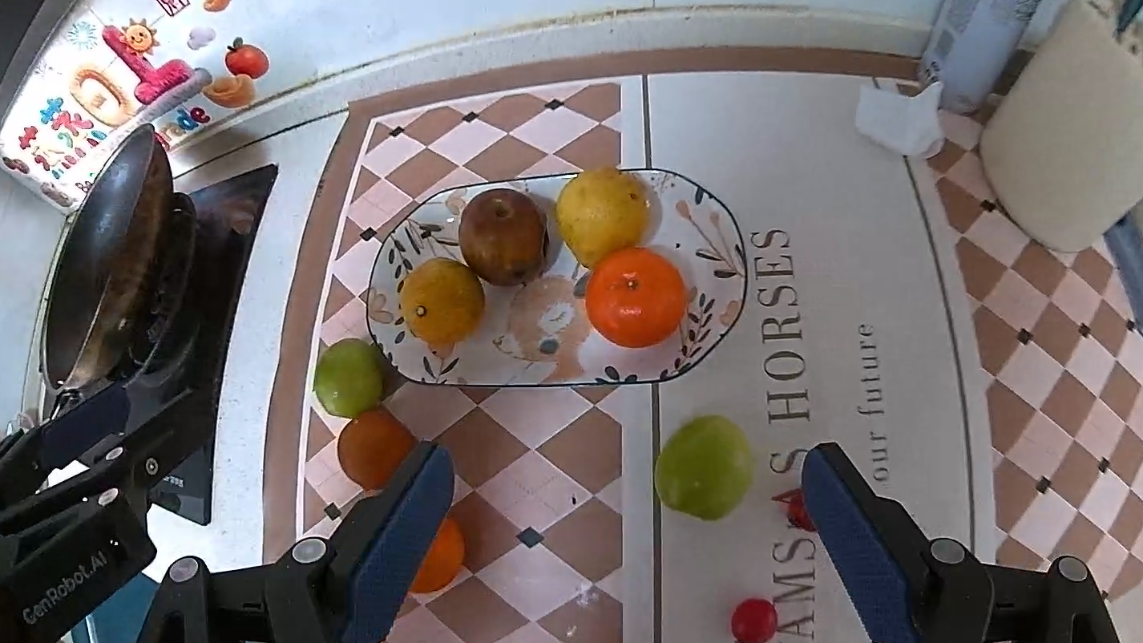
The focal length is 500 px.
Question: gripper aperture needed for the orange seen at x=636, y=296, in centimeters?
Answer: 6.2 cm

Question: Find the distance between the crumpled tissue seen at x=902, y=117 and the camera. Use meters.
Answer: 0.366 m

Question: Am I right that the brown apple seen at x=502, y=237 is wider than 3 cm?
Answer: yes

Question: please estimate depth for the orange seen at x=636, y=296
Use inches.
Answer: 11.4 in

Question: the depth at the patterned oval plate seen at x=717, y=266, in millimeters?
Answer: 334 mm

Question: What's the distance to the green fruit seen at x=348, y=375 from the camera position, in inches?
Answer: 12.1 in

